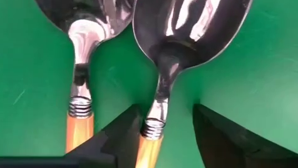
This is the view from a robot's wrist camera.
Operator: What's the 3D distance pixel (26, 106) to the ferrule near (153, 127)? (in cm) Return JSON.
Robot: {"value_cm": 7.1}
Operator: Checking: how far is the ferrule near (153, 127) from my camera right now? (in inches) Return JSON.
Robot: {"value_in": 4.0}
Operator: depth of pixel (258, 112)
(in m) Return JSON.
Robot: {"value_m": 0.107}
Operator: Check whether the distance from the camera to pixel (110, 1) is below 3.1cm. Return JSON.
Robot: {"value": false}
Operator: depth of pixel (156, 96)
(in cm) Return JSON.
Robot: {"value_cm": 9.6}
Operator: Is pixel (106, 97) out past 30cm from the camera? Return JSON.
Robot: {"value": false}
